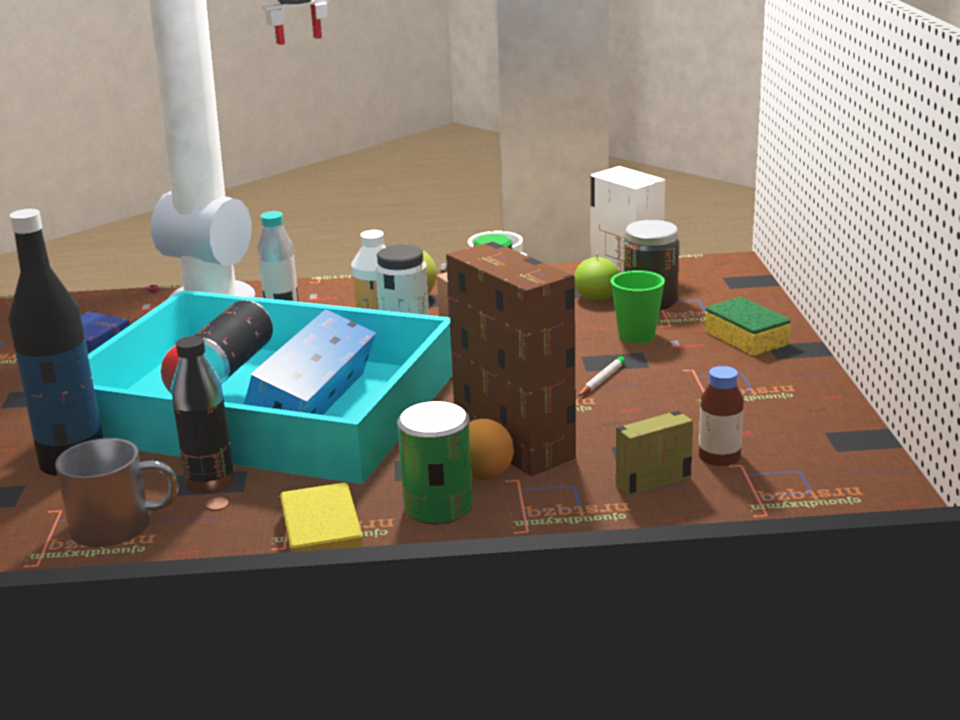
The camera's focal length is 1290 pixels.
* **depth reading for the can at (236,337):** 1.55 metres
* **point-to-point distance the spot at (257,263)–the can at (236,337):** 2.73 metres
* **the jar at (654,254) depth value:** 1.79 metres
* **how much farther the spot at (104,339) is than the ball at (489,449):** 0.38 metres
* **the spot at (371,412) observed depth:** 1.43 metres
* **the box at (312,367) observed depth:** 1.54 metres
